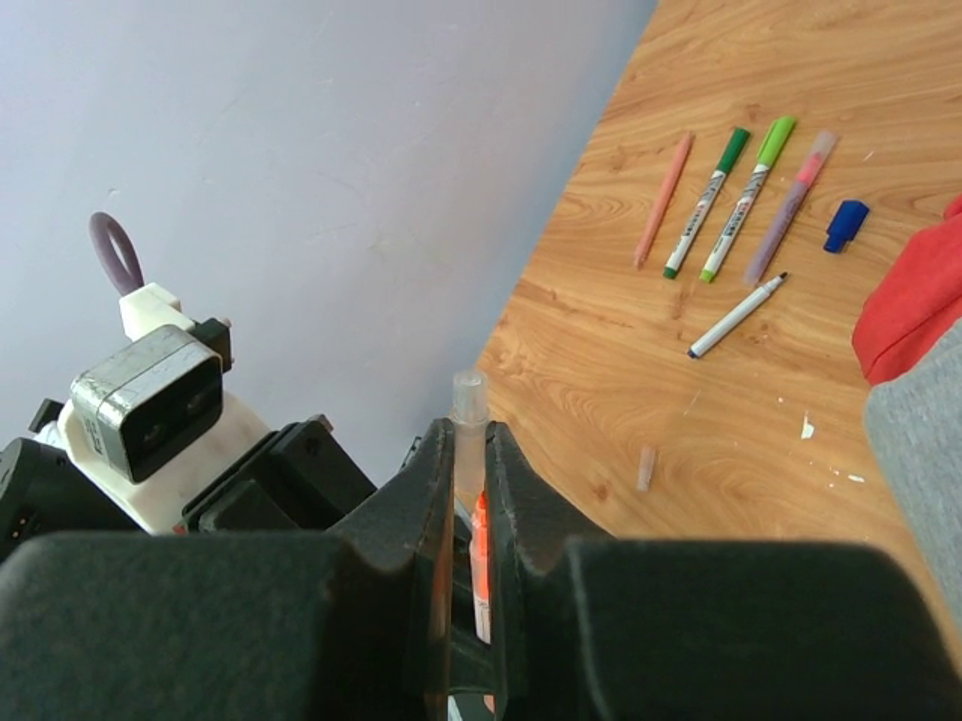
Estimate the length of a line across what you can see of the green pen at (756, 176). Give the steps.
Physical size ≈ 14.1 cm
Edges: (702, 278), (788, 116)
Apparent size = √((788 − 702)² + (278 − 116)²) = 183 px
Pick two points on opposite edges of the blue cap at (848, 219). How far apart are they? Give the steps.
Physical size ≈ 3.4 cm
Edges: (830, 251), (859, 201)
Apparent size = √((859 − 830)² + (251 − 201)²) = 58 px
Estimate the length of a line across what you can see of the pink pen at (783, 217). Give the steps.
Physical size ≈ 12.0 cm
Edges: (749, 283), (830, 132)
Apparent size = √((830 − 749)² + (283 − 132)²) = 171 px
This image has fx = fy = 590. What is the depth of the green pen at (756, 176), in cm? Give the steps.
Distance from the camera = focal length × physical size ÷ apparent size = 590 × 14.1 ÷ 183 = 45.5 cm
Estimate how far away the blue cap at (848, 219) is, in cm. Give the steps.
Distance from the camera = focal length × physical size ÷ apparent size = 590 × 3.4 ÷ 58 = 34.6 cm
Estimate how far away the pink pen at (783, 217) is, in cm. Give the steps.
Distance from the camera = focal length × physical size ÷ apparent size = 590 × 12.0 ÷ 171 = 41.4 cm
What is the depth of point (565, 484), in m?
0.518
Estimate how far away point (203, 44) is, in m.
0.650
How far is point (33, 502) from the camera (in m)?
0.225
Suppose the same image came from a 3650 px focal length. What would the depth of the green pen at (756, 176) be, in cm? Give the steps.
Distance from the camera = focal length × physical size ÷ apparent size = 3650 × 14.1 ÷ 183 = 281.2 cm
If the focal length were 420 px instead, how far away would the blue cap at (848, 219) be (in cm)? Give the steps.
Distance from the camera = focal length × physical size ÷ apparent size = 420 × 3.4 ÷ 58 = 24.6 cm
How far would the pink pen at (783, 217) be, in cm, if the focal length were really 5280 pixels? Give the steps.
Distance from the camera = focal length × physical size ÷ apparent size = 5280 × 12.0 ÷ 171 = 370.5 cm
